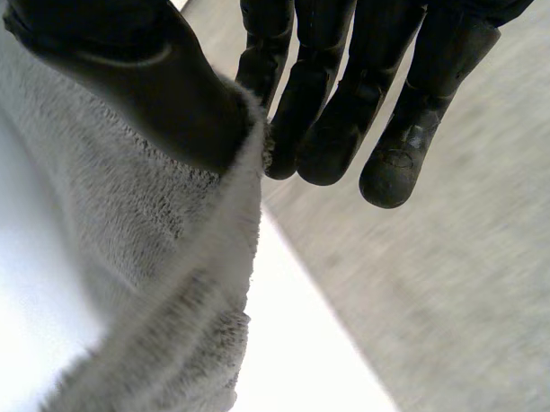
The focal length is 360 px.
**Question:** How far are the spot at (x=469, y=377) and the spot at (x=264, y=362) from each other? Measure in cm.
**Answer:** 38.7 cm

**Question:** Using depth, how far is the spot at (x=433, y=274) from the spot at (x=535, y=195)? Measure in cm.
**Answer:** 21.5 cm

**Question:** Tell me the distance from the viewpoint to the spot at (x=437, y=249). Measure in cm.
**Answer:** 66.2 cm

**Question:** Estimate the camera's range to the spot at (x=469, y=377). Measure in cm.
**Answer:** 63.8 cm

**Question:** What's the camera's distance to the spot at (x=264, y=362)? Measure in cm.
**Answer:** 54.9 cm

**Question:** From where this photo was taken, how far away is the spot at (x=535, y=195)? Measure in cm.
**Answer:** 58.4 cm

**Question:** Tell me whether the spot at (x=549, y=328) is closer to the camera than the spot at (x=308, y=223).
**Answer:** yes

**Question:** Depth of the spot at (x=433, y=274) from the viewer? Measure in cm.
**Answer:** 66.6 cm

